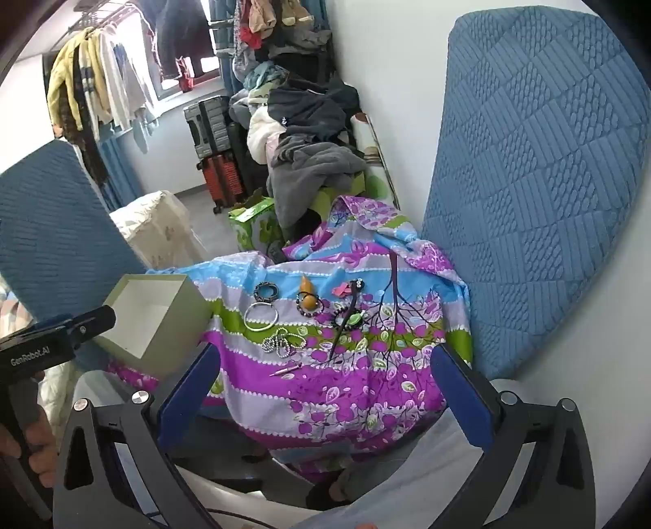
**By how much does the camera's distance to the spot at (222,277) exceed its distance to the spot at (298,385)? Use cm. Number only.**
19.7

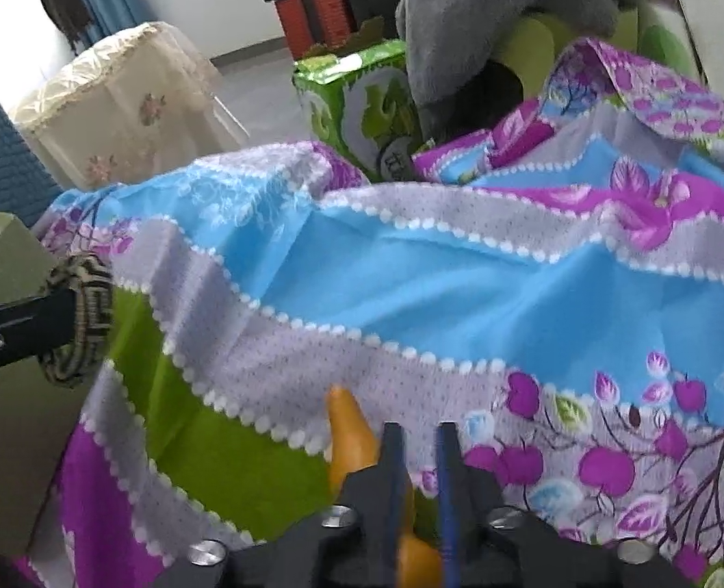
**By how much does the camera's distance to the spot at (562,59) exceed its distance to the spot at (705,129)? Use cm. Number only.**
13.7

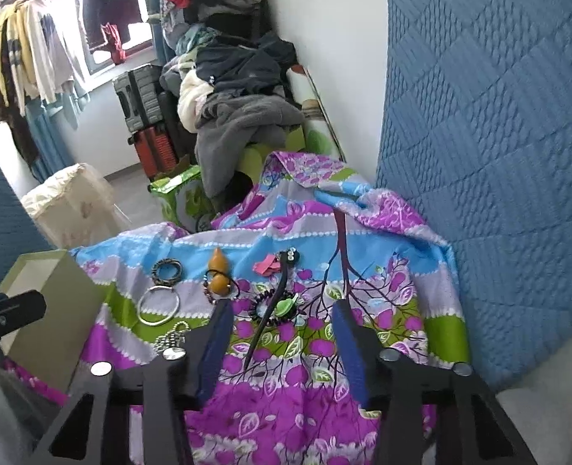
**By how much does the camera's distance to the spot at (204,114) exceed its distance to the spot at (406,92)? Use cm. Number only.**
40.5

